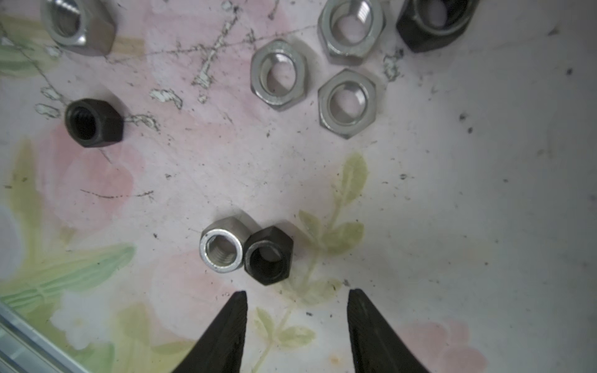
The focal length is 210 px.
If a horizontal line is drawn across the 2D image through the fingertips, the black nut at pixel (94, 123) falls above it.
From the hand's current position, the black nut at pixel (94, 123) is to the left.
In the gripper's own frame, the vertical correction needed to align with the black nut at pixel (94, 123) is 0.066 m up.
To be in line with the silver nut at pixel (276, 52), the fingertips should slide 0.009 m to the left.
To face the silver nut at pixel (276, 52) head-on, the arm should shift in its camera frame up.
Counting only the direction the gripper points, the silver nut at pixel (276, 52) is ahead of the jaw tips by 0.038 m.
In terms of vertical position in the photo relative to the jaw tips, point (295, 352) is further down.
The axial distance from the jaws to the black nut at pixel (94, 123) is 0.045 m.
